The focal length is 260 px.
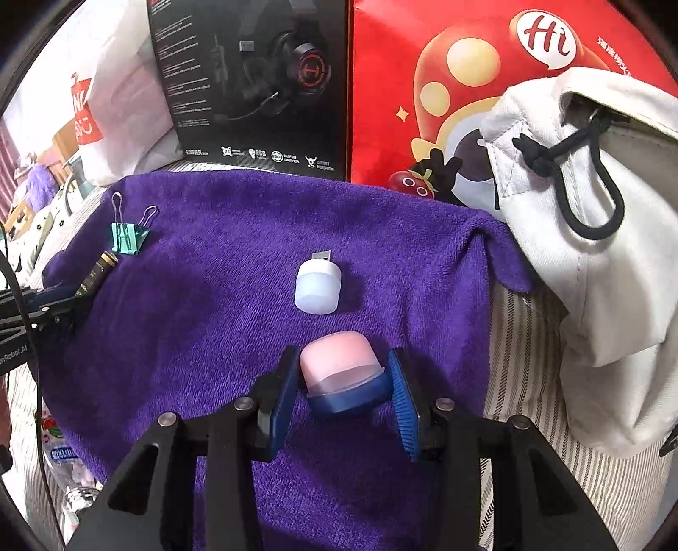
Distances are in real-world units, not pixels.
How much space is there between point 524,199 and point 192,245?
0.664 feet

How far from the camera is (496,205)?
12.9 centimetres

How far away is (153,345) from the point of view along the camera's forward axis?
0.412 feet

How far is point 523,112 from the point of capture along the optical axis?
0.213 ft

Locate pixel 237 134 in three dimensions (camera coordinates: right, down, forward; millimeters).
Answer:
(-98, -142, 194)

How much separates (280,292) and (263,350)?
35 millimetres

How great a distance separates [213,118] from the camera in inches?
7.24

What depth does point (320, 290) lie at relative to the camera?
4.91 inches

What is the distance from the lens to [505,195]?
9.6 centimetres

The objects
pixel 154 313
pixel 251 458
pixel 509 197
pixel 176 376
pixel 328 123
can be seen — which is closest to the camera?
pixel 251 458

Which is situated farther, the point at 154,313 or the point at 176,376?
the point at 154,313

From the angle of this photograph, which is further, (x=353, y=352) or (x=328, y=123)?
(x=328, y=123)

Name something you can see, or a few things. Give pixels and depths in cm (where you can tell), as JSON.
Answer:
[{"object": "clip", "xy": [128, 238], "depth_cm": 15.8}, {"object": "red mushroom-print bag", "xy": [445, 93], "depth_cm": 10.1}, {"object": "plastic bottle", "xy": [64, 458]}, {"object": "case", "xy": [98, 268]}, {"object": "purple towel", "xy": [204, 305], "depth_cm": 14.0}, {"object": "white drawstring pouch", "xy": [593, 233]}]

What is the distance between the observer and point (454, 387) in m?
0.097

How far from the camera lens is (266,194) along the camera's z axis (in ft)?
0.528

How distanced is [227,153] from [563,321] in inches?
11.99

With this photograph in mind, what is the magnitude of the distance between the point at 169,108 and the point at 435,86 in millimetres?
266

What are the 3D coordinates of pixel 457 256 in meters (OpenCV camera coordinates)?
(0.059, -0.017, 0.127)
